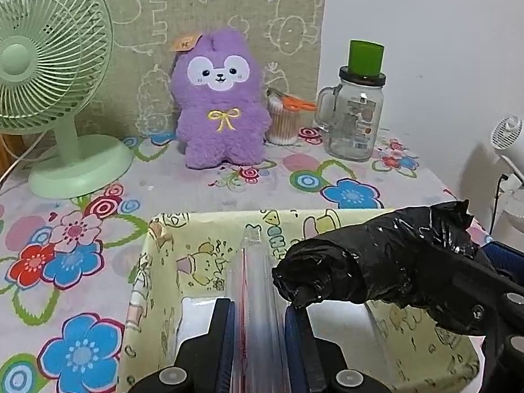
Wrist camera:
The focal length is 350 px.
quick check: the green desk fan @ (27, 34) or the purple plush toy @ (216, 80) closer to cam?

the green desk fan

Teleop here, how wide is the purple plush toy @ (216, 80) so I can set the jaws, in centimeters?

12.0 centimeters

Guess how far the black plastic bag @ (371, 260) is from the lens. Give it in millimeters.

114 millimeters

